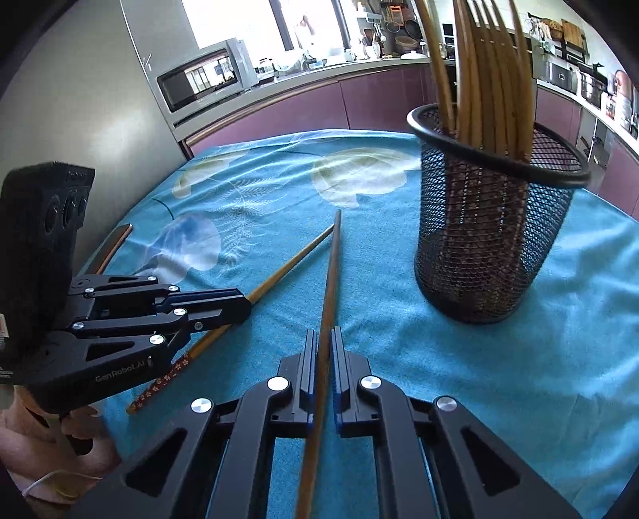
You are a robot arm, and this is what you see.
**Am I right that the spot at (x=295, y=306) is closer to the camera than the spot at (x=158, y=218), or not?**
Yep.

**How far is the spot at (x=439, y=90) from where the picture was taken?**
8.9 cm.

**Looking at this photo, what's the depth of the spot at (x=427, y=385)?**
10.7 cm.

**how far the spot at (x=151, y=235) from the spot at (x=439, y=90)**
36.1 cm.

**Given 60 cm, is the spot at (x=151, y=235) nearer the camera than that?**
Yep.

